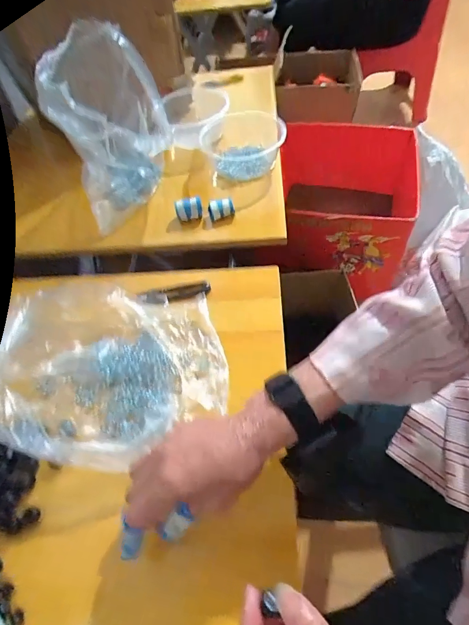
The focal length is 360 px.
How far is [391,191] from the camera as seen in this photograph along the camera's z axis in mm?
1058

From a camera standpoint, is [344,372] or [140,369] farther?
[140,369]

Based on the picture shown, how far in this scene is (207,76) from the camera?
860 mm

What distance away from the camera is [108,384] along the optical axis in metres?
0.406

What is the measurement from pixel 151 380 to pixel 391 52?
5.400ft

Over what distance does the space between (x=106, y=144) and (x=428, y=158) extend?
76.5 cm

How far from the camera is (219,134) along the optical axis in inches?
26.83

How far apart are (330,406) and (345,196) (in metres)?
0.958

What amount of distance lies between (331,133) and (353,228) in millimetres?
336

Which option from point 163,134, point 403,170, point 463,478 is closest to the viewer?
point 463,478

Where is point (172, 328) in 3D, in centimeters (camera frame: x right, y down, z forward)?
(-7.6, 2.0, 44.3)

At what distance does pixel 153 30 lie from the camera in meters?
0.654

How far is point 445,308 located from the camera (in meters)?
0.270

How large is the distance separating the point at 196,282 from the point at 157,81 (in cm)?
56.0

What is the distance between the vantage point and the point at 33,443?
1.094 ft

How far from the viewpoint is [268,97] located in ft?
3.064

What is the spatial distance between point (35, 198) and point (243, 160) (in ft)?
1.911

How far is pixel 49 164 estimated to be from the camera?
2.678ft

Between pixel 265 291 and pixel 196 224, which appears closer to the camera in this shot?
pixel 265 291

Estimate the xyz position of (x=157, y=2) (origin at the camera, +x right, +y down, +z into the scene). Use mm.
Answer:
(-129, -521, 600)

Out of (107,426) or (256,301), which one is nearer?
(107,426)

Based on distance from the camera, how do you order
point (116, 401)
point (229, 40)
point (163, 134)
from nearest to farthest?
point (116, 401), point (163, 134), point (229, 40)

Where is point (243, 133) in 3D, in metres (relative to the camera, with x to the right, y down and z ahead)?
(0.017, -0.347, 0.693)
